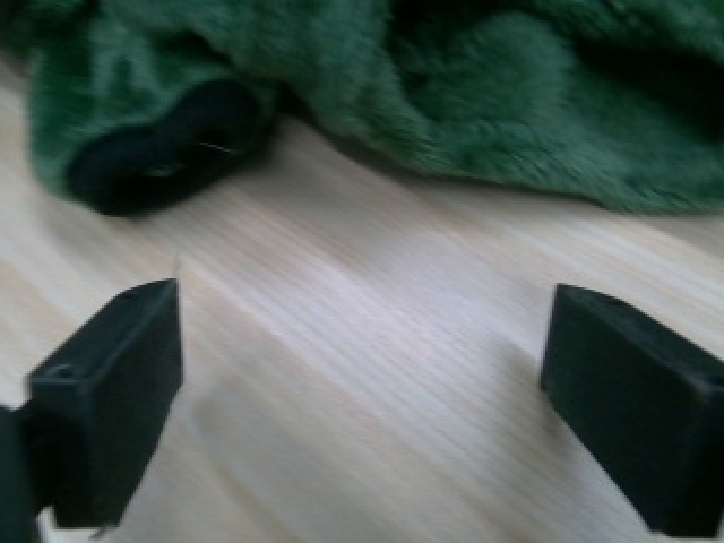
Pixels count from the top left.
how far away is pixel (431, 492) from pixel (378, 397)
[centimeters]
approximately 2.1 cm
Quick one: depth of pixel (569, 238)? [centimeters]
approximately 12.7 cm
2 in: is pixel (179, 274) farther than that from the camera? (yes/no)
yes
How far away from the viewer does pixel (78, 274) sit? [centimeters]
approximately 11.8 cm
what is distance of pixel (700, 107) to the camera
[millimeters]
approximately 128 mm
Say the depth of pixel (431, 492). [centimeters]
approximately 9.9 cm
